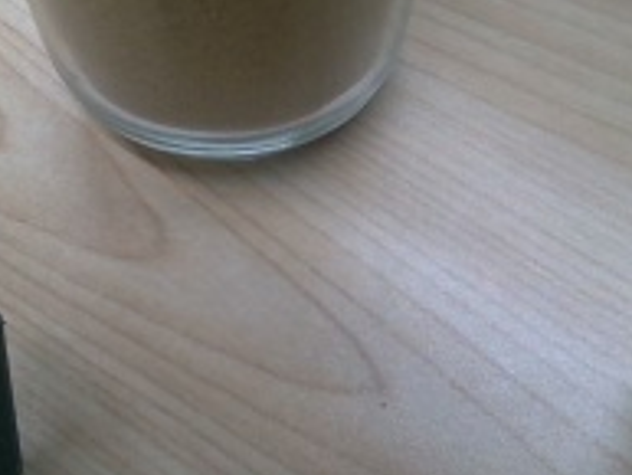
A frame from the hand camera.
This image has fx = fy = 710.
### From the camera's point of view, is the surface at (175, 204) more than 4.4 cm away?
Yes.

### Compute the depth of the surface at (463, 135) in camera coordinates.
11.2 cm.

### So how far is the surface at (240, 283) from the surface at (175, 204)?
1.6 cm.

### I want to know how far the surface at (463, 135) is from the surface at (112, 325).
6.0 cm.

### I'm checking: the surface at (564, 365) further than 5 cm from the camera?
Yes.

